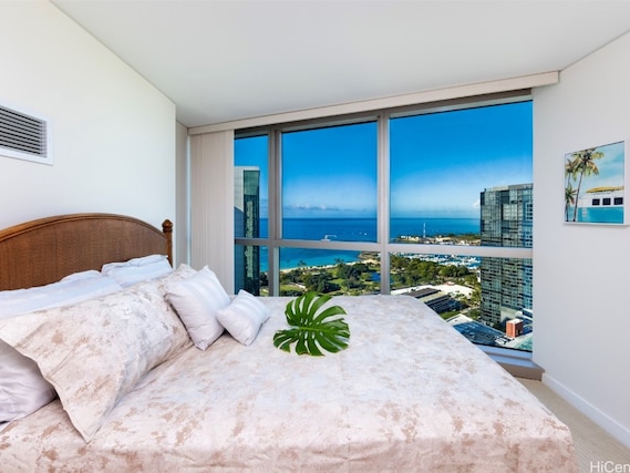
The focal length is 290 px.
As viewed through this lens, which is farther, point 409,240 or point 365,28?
point 409,240

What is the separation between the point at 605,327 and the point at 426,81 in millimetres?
2180

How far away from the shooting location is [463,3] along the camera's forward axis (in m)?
1.48

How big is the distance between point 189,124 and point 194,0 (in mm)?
2074

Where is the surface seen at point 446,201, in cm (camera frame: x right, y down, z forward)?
(135, -36, 288)

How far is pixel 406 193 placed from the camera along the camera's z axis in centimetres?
300

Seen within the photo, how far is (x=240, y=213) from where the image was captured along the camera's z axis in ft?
12.1

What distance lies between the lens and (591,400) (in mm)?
1916

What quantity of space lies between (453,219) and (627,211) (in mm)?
1280

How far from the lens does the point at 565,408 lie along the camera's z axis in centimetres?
202

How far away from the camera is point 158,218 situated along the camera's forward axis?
8.50 ft

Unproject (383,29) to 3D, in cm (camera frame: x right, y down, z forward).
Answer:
(41, -123, 170)

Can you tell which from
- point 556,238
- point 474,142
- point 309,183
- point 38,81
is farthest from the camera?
point 309,183

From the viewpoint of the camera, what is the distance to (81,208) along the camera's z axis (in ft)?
5.86

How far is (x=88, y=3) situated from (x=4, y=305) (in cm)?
156

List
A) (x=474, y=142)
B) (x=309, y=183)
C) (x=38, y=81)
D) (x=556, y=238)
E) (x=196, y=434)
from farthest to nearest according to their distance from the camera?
1. (x=309, y=183)
2. (x=474, y=142)
3. (x=556, y=238)
4. (x=38, y=81)
5. (x=196, y=434)

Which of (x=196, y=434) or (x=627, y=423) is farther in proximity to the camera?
(x=627, y=423)

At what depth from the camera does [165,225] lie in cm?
258

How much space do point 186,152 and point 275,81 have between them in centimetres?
173

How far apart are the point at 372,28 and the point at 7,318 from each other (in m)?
2.14

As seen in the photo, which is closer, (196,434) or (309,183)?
(196,434)

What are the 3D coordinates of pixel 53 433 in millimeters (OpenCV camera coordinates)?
(-836, 633, 962)

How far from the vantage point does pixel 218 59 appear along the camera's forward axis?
2.05m
